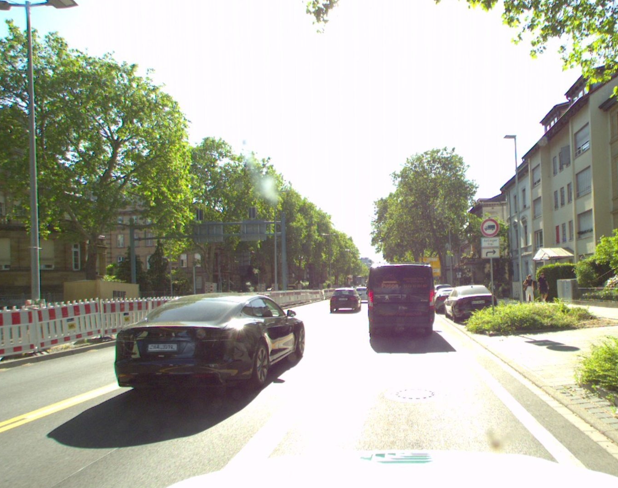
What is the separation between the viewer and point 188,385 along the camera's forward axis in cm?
564

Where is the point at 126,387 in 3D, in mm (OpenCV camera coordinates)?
(-2144, 1756, 5793)

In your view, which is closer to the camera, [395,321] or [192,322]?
[192,322]

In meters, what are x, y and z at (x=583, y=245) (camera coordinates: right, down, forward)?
(18.56, 0.00, 27.14)

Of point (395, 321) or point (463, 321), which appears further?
point (463, 321)

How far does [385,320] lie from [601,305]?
11.8 meters

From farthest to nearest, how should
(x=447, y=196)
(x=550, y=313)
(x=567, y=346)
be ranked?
(x=447, y=196) > (x=550, y=313) > (x=567, y=346)

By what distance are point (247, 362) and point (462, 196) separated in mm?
48650

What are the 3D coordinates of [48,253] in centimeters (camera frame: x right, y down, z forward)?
(-1969, 97, 3925)

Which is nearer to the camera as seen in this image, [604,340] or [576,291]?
[604,340]

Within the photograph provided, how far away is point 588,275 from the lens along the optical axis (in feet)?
64.9

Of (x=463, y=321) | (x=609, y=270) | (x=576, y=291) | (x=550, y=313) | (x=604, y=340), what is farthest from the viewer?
(x=609, y=270)

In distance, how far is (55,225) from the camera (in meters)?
34.4

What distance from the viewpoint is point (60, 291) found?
38.9 m

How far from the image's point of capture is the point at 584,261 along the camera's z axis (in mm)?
24694

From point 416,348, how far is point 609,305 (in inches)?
478

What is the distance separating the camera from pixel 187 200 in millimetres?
32346

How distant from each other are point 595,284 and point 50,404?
73.1ft

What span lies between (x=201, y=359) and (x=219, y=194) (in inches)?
1733

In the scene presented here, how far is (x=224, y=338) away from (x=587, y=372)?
4.81m

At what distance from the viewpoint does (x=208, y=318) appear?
245 inches

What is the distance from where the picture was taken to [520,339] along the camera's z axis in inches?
406

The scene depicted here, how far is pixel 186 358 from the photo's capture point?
5.77 metres
